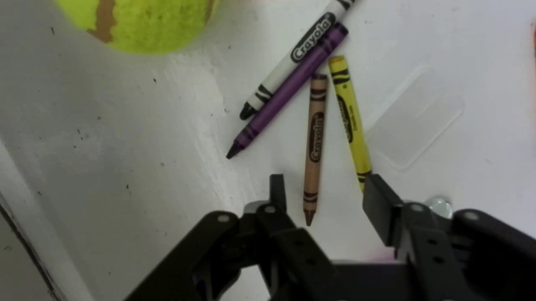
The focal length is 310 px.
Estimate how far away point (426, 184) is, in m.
0.184
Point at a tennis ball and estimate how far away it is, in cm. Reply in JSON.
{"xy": [147, 25], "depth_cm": 10.5}
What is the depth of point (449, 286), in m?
0.075
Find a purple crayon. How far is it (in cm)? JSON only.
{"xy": [289, 88], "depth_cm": 15.7}
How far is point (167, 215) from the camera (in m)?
0.185
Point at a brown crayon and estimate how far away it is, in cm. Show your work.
Position in the image: (314, 138)
Edges: (309, 226), (319, 74)
Apparent size = √((319 - 309)² + (226 - 74)²) = 152 px
Physical size ≈ 8.9 cm
Distance from the camera = focal length × physical size / apparent size = 310 × 8.9 / 152 = 18.2 cm
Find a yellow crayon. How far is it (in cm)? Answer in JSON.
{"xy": [353, 129], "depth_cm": 16.5}
